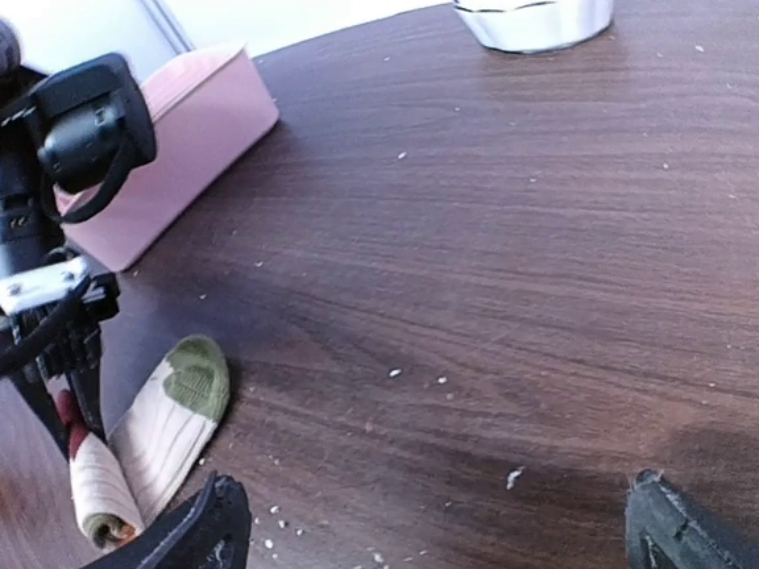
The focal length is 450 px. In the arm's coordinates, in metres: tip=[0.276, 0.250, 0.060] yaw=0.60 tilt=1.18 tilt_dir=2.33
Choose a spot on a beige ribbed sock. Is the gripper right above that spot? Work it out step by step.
Beige ribbed sock: at (162, 433)
Where the gripper would land: (494, 531)
Error right in the picture: about -0.173 m
Error up in the picture: about 0.047 m
Picture right, in the arm's axes = (cos(yaw), sin(yaw)) = (cos(0.60), sin(0.60)) = (0.825, 0.565)
Picture up, in the arm's axes = (-sin(yaw), cos(yaw)) = (-0.565, 0.825)
Move = error right * picture right + error up * picture up = -0.173 * (0.825, 0.565) + 0.047 * (-0.565, 0.825) = (-0.169, -0.059) m
Goal = tip + move = (0.276, 0.250) + (-0.169, -0.059) = (0.107, 0.191) m
Length of the move = sqrt((-0.169)^2 + (-0.059)^2) = 0.179 m
Lined up (within 0.02 m)? 0.179 >= 0.02, so no
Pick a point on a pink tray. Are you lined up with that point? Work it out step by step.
Pink tray: at (208, 102)
Where the gripper would land: (494, 531)
Error right in the picture: about -0.188 m
Error up in the picture: about 0.306 m
Picture right, in the arm's axes = (cos(yaw), sin(yaw)) = (cos(0.60), sin(0.60)) = (0.825, 0.565)
Picture up, in the arm's axes = (-sin(yaw), cos(yaw)) = (-0.565, 0.825)
Move = error right * picture right + error up * picture up = -0.188 * (0.825, 0.565) + 0.306 * (-0.565, 0.825) = (-0.328, 0.146) m
Goal = tip + move = (0.276, 0.250) + (-0.328, 0.146) = (-0.052, 0.396) m
Length of the move = sqrt((-0.328)^2 + 0.146^2) = 0.359 m
Lined up (within 0.02 m)? 0.359 >= 0.02, so no
